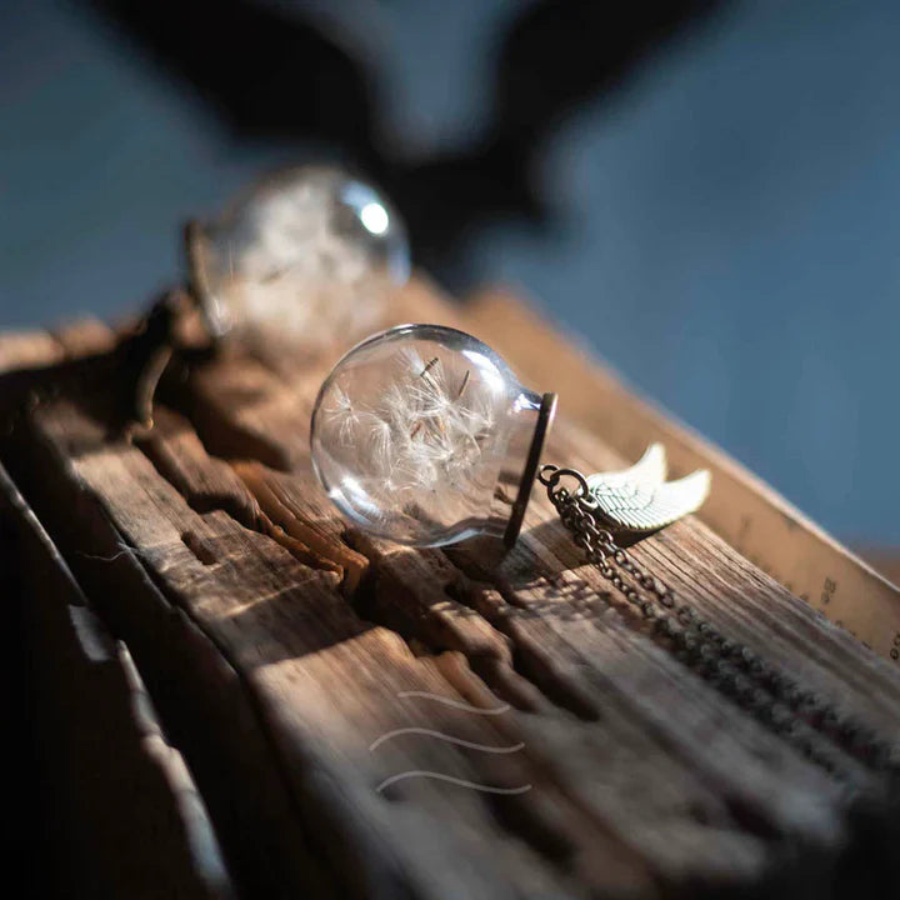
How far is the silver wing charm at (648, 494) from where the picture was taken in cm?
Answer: 20.4
